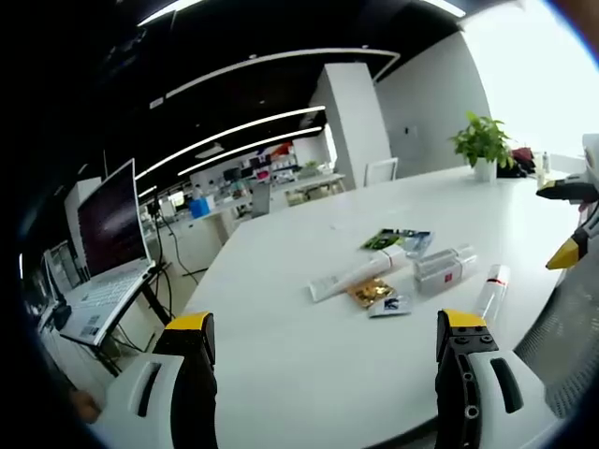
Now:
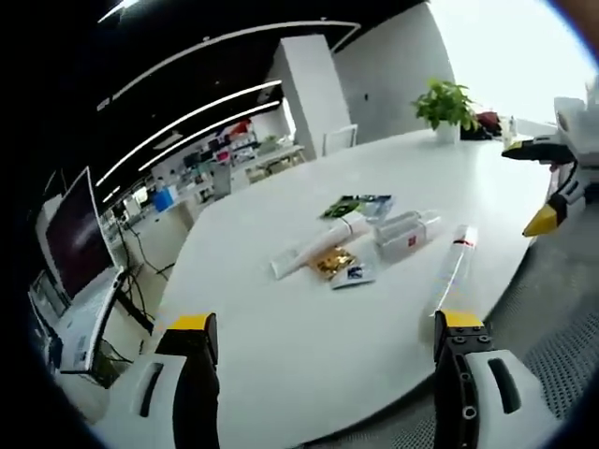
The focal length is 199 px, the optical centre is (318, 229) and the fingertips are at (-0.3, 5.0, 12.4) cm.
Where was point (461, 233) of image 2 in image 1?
[494, 272]
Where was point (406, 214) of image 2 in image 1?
[444, 252]
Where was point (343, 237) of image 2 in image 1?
[383, 269]
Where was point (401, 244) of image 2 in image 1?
[438, 280]
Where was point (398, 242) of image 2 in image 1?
[435, 278]
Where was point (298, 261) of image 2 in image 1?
[337, 287]
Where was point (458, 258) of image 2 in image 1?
[490, 296]
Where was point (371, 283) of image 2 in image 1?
[406, 315]
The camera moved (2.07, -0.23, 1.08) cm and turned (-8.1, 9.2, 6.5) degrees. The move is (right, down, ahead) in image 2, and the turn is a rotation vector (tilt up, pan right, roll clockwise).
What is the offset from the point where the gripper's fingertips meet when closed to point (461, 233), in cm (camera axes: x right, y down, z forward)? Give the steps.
Same point in image 1: (494, 272)
Lens distortion: too large to triangulate
Depth: about 22.4 cm
Right of the camera: about 19.8 cm
Down from the camera: about 0.6 cm
Offset = (right, down, depth) - fingertips = (19.8, 0.6, 22.4) - (-0.3, 5.0, 12.4) = (20.1, -4.4, 10.0) cm
Is that point where the fingertips would close? no
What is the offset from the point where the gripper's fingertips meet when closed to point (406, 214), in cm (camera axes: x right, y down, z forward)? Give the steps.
Same point in image 1: (444, 252)
Lens distortion: too large to triangulate
Depth: about 32.0 cm
Right of the camera: about 15.2 cm
Down from the camera: about -2.6 cm
Offset = (right, down, depth) - fingertips = (15.2, -2.6, 32.0) - (-0.3, 5.0, 12.4) = (15.5, -7.6, 19.6) cm
Is that point where the fingertips would close? no
